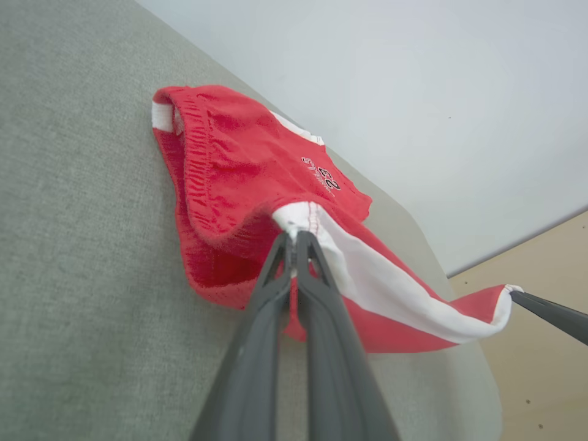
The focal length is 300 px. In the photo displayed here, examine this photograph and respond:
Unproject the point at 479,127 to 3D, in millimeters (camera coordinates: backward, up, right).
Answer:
(-787, 246, 492)

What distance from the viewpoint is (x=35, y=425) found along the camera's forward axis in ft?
0.338

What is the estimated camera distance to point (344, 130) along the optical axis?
0.717 metres

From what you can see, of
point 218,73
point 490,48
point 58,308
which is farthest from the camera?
point 490,48

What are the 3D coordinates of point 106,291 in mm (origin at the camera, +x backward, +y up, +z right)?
(-141, -35, -92)

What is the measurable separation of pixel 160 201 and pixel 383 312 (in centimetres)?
15.6

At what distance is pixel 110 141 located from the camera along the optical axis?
0.183 m

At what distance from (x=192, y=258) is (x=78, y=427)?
0.090m

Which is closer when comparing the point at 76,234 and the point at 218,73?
the point at 76,234

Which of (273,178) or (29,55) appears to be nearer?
(29,55)

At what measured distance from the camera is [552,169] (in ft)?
3.054

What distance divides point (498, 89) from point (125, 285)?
878 mm

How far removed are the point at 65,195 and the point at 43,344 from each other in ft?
0.238

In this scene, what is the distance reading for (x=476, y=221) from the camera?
3.619ft

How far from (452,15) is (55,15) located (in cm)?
64.9

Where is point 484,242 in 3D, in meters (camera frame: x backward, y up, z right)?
(-1.204, -0.089, 0.783)

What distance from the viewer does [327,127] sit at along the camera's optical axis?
27.57 inches

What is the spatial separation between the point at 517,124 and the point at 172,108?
36.39 inches

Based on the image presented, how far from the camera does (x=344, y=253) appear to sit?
0.140 metres

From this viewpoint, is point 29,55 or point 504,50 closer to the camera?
point 29,55

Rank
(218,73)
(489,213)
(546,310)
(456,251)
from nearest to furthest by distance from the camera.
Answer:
(546,310) → (218,73) → (489,213) → (456,251)

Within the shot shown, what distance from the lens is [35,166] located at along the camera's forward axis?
0.143 m

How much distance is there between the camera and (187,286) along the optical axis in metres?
0.173
